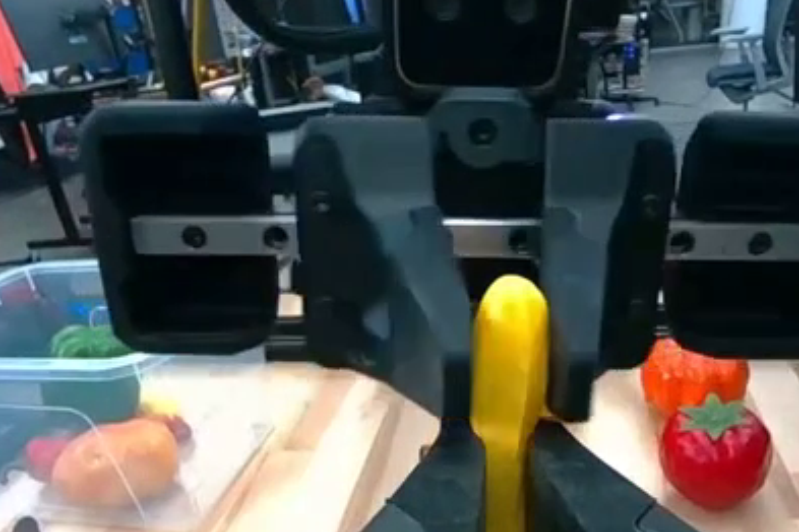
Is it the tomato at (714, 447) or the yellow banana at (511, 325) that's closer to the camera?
The yellow banana

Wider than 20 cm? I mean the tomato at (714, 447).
No

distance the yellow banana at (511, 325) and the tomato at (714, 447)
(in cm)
Around 35.4 cm

